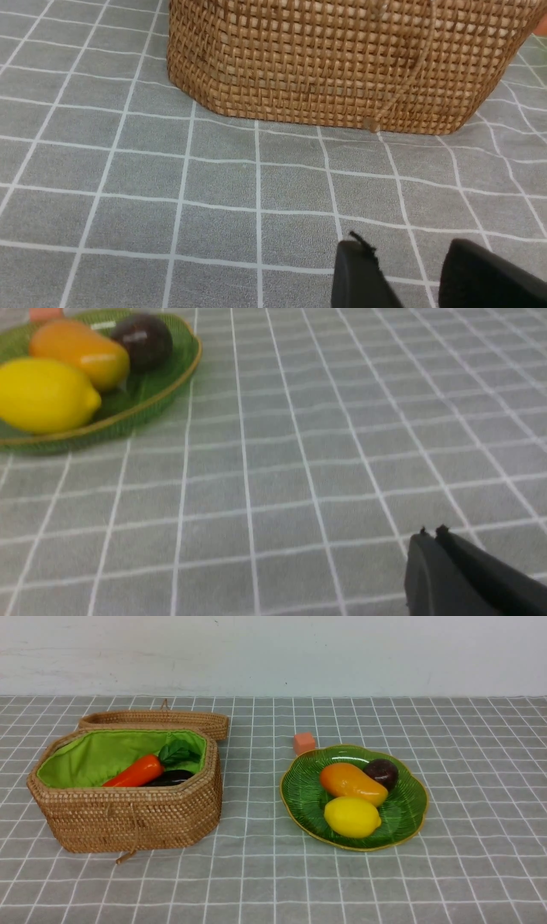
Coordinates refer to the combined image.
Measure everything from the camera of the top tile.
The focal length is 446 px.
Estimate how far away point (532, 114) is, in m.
0.397
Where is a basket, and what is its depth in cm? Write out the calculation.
Position in the image: (339, 60)
Opposite edges: (166, 54), (514, 54)
Span in pixels = 514 - 166 = 348 px
True span ≈ 24.9 cm
Distance = focal length × true span / span in pixels = 446 × 24.9 / 348 = 31.9 cm
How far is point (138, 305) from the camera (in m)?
0.218
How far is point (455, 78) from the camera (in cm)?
31.5
